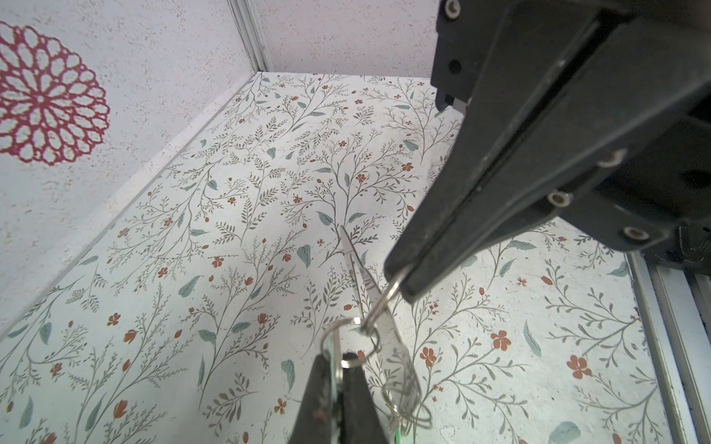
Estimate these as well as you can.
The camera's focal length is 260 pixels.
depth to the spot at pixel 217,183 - 44 cm
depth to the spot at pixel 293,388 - 26 cm
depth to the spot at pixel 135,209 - 42 cm
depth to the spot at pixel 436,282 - 7 cm
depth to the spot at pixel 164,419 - 25 cm
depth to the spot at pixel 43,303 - 33 cm
